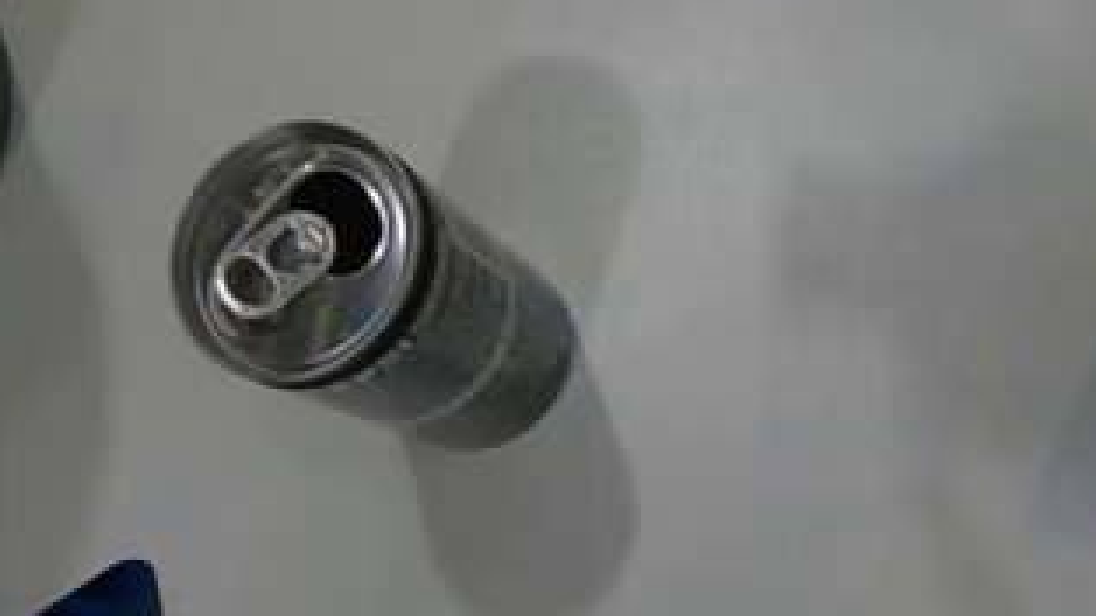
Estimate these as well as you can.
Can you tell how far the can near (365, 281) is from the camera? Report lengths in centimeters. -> 26.4 cm
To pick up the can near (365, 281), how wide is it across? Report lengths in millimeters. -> 46 mm
